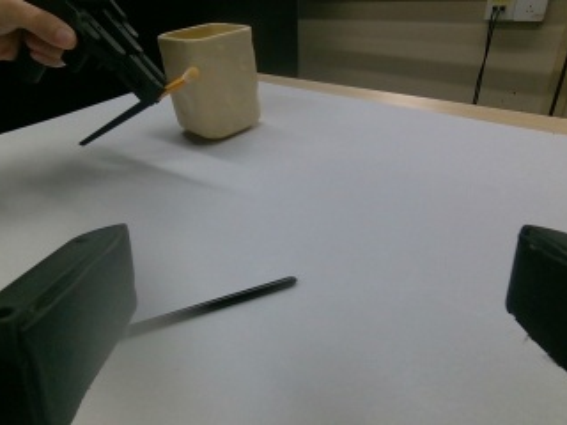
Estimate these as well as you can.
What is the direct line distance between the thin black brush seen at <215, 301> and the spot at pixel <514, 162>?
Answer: around 28.8 cm
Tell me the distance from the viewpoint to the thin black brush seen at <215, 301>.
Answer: around 23.4 cm
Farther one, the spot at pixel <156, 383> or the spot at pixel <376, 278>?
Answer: the spot at pixel <376, 278>
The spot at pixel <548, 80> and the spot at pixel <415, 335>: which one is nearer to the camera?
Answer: the spot at pixel <415, 335>
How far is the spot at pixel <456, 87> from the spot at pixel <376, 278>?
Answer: around 145.8 cm
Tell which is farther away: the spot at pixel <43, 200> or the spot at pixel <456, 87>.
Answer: the spot at pixel <456, 87>
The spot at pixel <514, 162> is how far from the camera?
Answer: around 34.1 cm
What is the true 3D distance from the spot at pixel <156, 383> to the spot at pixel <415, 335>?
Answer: around 13.6 cm
